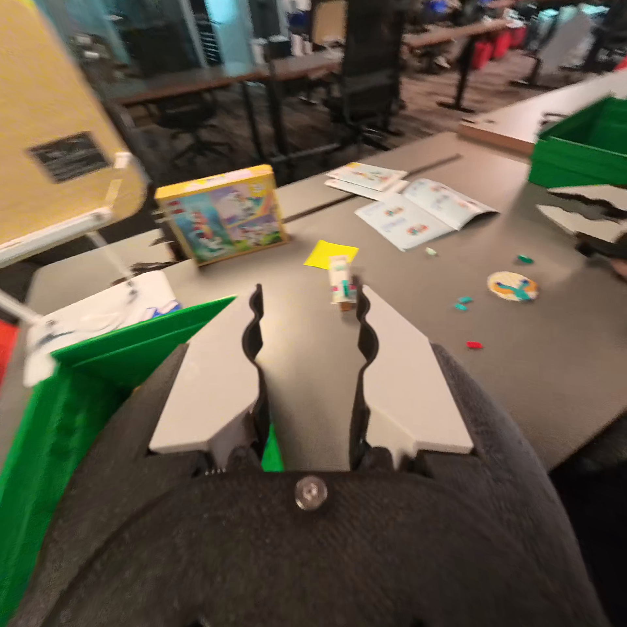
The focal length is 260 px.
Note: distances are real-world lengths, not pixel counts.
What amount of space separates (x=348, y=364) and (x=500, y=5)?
6369mm

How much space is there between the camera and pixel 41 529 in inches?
8.48

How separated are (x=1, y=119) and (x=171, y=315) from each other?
278 millimetres

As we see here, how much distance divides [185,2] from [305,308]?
6.50 metres

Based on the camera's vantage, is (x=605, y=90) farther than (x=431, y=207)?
Yes

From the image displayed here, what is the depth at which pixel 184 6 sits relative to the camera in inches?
165.69

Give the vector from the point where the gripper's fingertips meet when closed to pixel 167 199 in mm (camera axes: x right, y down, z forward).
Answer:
(-238, -171, 275)

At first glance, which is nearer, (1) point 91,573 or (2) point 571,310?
(1) point 91,573

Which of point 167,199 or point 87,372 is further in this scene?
point 167,199

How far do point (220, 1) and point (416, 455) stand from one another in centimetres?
718.1

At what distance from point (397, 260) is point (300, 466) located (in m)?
0.37

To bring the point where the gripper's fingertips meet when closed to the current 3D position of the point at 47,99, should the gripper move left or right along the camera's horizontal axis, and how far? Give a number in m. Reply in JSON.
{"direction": "left", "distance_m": 0.306}

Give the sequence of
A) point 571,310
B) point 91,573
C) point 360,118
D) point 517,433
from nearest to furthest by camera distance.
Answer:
point 91,573
point 517,433
point 571,310
point 360,118

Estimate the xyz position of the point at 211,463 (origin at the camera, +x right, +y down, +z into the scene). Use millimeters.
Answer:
(-25, 36, 63)

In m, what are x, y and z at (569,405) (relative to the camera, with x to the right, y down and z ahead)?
(0.288, 0.103, 0.297)

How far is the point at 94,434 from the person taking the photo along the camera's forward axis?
29.4cm

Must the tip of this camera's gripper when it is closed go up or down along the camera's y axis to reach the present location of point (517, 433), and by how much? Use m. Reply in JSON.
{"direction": "down", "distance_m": 0.045}

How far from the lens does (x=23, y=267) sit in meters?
1.79

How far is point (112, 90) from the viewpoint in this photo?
1888mm

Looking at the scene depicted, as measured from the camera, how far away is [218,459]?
0.06 metres

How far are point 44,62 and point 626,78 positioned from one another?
175.8 centimetres

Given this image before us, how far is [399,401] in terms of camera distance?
72 mm

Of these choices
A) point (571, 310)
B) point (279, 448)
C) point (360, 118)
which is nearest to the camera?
point (279, 448)

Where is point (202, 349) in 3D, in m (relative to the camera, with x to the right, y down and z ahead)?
(-0.038, 0.012, 0.089)

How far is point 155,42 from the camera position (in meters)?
2.25

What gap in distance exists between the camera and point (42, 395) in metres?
0.26

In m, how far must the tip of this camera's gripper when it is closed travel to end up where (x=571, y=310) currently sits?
0.43
